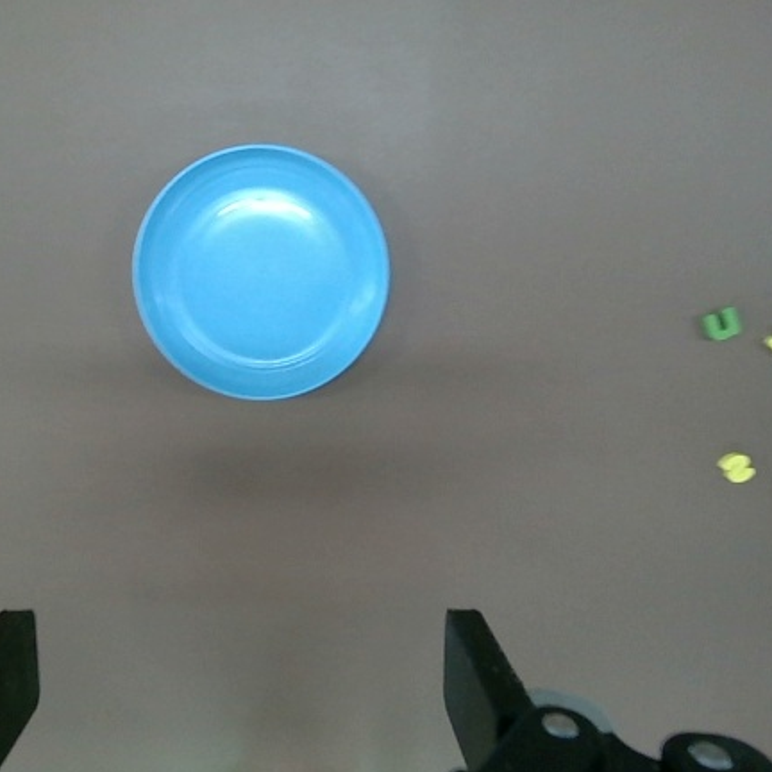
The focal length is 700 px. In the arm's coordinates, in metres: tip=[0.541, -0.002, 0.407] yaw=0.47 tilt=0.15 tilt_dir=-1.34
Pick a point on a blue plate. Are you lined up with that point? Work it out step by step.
Blue plate: at (263, 274)
Going straight down, the gripper lands at: (291, 318)
Error right in the image: about -0.021 m
Error up in the image: about 0.035 m
Image right, in the arm's axes = (cos(yaw), sin(yaw)) = (cos(0.47), sin(0.47)) = (0.892, 0.453)
Image up, in the arm's axes = (-sin(yaw), cos(yaw)) = (-0.453, 0.892)
Move = error right * image right + error up * image up = -0.021 * (0.892, 0.453) + 0.035 * (-0.453, 0.892) = (-0.035, 0.022) m
New position = tip + move = (0.541, -0.002) + (-0.035, 0.022) = (0.506, 0.020) m
Distance to move = sqrt((-0.035)^2 + 0.022^2) = 0.041 m
Lined up (within 0.02 m)? 0.041 >= 0.02, so no
